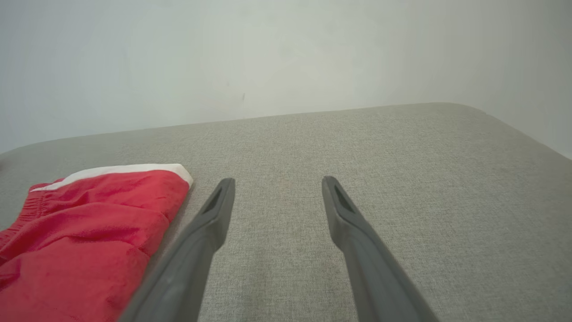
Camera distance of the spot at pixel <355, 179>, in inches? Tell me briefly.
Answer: Seen from the camera, the spot at pixel <355, 179> lies at a depth of 9.5 in.
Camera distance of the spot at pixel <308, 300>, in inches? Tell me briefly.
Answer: Seen from the camera, the spot at pixel <308, 300> lies at a depth of 6.0 in.
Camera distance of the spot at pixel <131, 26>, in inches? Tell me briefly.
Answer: Seen from the camera, the spot at pixel <131, 26> lies at a depth of 20.0 in.
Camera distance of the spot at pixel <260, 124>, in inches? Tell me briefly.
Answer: Seen from the camera, the spot at pixel <260, 124> lies at a depth of 15.8 in.
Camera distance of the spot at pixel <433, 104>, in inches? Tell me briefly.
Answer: Seen from the camera, the spot at pixel <433, 104> lies at a depth of 17.4 in.
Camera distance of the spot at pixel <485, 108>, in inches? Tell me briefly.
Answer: Seen from the camera, the spot at pixel <485, 108> lies at a depth of 23.4 in.
